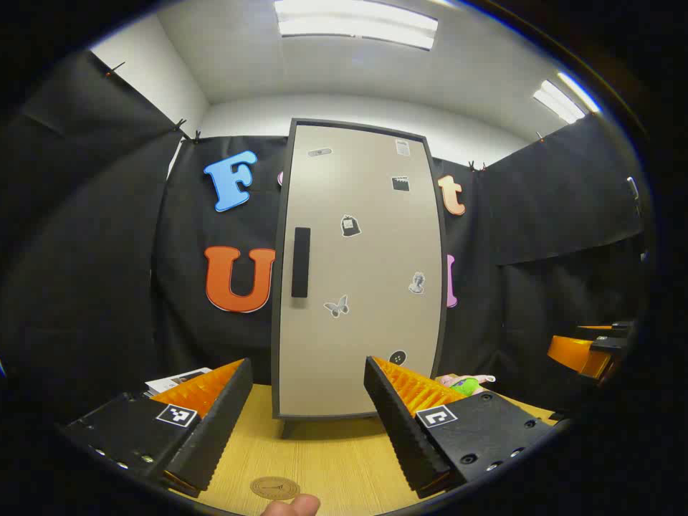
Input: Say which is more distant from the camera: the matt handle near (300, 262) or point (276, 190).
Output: Point (276, 190)
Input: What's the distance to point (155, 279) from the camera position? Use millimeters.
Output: 713 millimeters
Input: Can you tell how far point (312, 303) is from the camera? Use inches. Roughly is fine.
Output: 17 inches
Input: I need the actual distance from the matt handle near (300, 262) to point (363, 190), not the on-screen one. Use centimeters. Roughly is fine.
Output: 23 centimeters
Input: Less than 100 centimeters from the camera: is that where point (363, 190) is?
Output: Yes
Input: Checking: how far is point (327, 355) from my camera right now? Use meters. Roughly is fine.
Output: 0.43 meters
